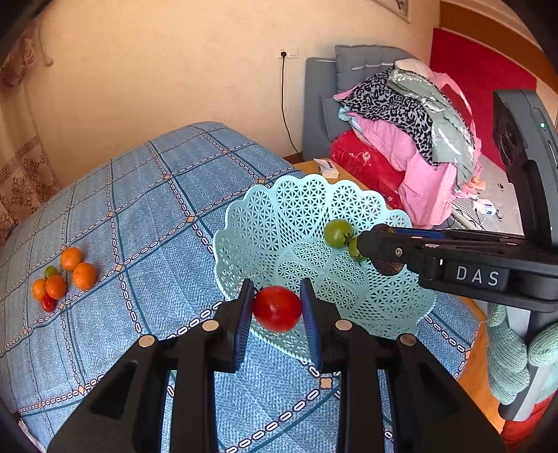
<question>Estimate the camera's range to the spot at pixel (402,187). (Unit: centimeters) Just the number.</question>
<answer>102.3</answer>
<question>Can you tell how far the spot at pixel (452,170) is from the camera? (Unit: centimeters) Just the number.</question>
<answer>77.0</answer>
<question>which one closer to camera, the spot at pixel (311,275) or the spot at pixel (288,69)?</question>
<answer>spot at pixel (311,275)</answer>
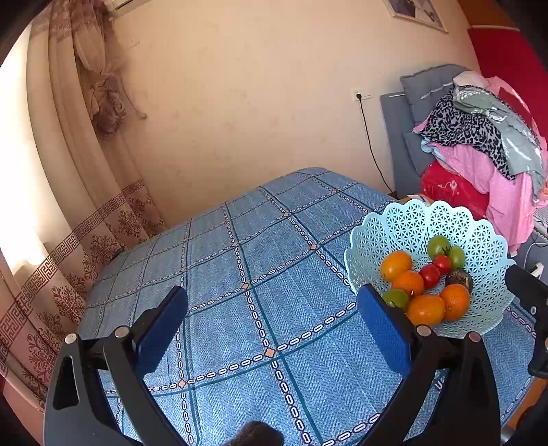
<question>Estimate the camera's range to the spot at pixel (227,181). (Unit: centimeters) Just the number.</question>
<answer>124.0</answer>
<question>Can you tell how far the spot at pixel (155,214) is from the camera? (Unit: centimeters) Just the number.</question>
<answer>115.1</answer>
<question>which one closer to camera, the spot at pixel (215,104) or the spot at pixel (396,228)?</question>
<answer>spot at pixel (396,228)</answer>
